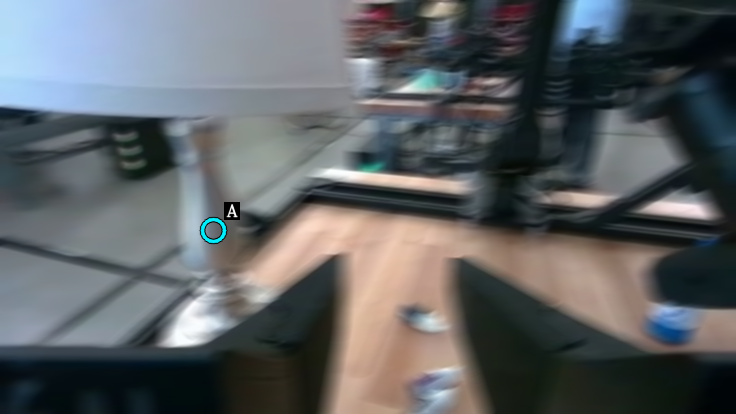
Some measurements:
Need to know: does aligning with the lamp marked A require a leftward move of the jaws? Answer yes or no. Yes.
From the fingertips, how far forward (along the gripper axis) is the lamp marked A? 207 mm.
